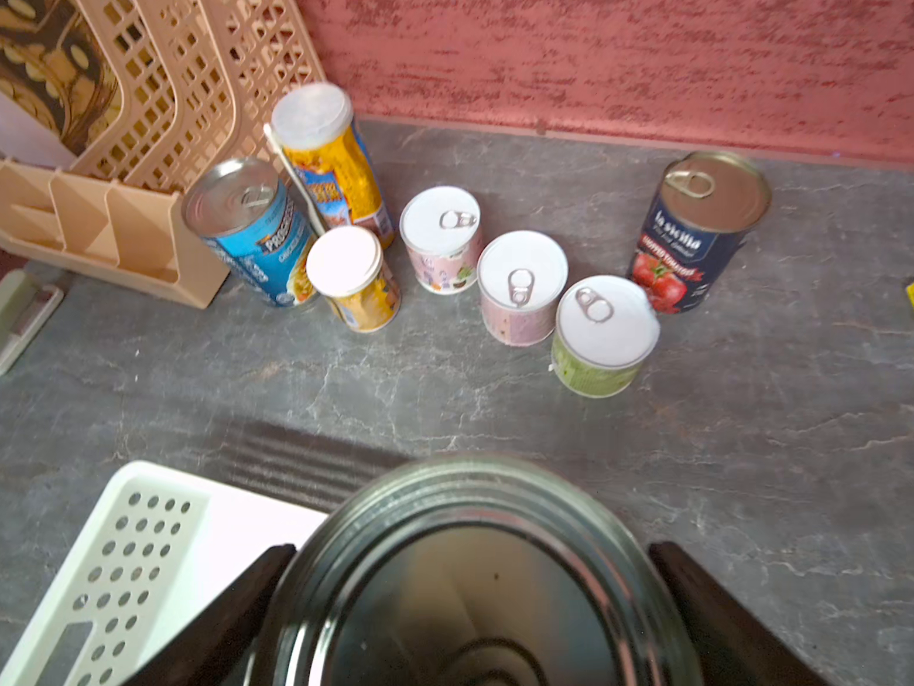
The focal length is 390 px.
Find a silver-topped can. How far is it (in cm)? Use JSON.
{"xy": [441, 232], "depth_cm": 36.0}
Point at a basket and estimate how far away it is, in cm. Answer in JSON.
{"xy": [172, 535], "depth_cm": 30.5}
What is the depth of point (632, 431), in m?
0.32
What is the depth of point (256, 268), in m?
0.36
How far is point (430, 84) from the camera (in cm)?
51.3
